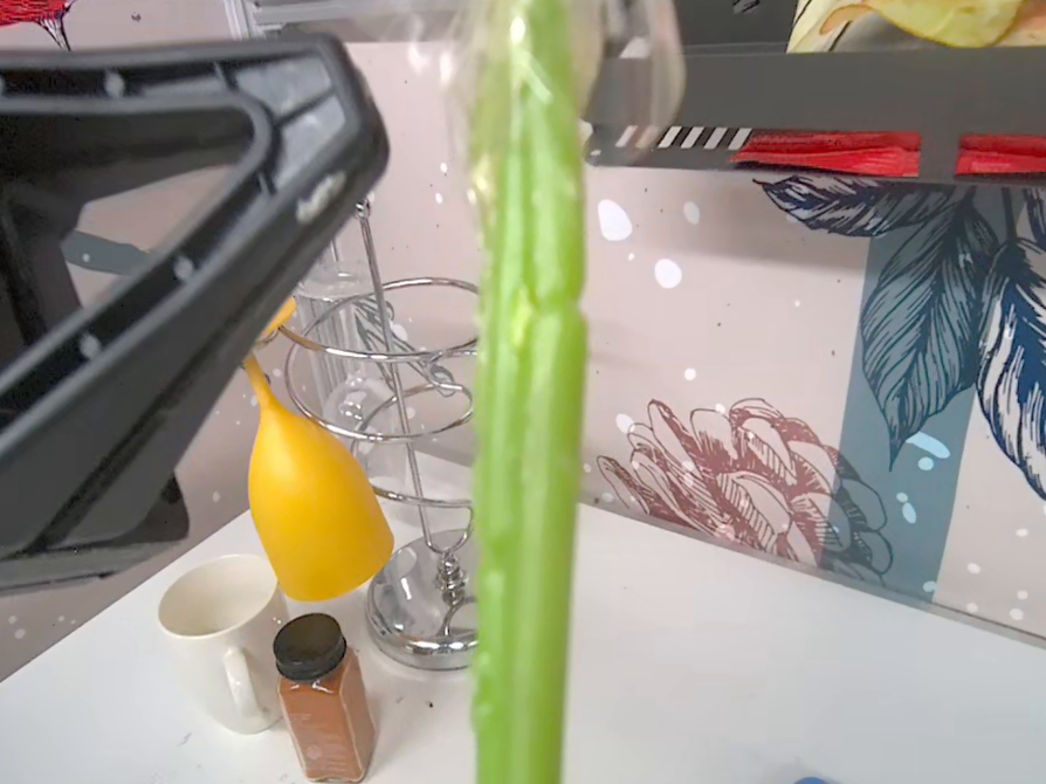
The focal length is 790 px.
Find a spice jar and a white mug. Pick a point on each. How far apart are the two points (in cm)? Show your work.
Spice jar: at (322, 682), depth ≈ 47.8 cm
White mug: at (220, 642), depth ≈ 50.2 cm
Gap across the image ≈ 7.3 cm
Depth gap = 50.2 − 47.8 = 2.4 cm
Straight-line distance = √(gap across the image² + depth gap²) = √(7.3² + 2.4²) = 7.7 cm
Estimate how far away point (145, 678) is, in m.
0.625
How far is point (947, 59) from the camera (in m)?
0.333
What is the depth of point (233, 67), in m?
0.107
